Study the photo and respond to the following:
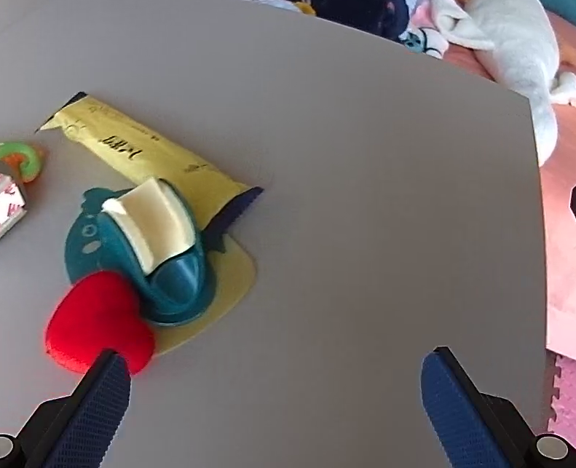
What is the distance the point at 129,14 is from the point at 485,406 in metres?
0.424

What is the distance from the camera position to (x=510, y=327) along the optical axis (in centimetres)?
22.7

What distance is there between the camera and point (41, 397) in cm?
16.7

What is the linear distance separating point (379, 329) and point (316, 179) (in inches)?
3.94

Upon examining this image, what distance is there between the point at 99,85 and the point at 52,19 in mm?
145

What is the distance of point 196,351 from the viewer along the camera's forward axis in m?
0.194

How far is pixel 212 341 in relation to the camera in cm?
19.8

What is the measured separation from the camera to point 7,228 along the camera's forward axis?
197mm

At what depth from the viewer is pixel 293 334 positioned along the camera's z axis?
0.206m

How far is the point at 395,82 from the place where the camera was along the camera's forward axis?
0.352 m

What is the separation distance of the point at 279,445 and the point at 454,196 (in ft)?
0.625

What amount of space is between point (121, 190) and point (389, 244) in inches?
6.06

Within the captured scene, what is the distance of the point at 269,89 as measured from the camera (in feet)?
1.046

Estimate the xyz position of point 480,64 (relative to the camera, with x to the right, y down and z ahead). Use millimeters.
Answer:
(466, -414, 969)

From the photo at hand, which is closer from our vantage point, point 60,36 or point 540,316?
point 540,316

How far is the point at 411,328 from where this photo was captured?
0.714ft

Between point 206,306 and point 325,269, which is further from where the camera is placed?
point 325,269

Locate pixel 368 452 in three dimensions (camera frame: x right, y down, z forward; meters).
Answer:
(0.035, 0.095, 0.177)

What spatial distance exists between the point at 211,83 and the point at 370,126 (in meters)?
0.119

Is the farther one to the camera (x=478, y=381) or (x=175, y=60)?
(x=175, y=60)

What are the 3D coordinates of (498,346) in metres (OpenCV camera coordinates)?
(0.114, 0.059, 0.218)

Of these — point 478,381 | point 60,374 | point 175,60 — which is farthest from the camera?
point 175,60

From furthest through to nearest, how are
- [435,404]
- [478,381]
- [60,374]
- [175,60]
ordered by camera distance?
[175,60]
[478,381]
[60,374]
[435,404]
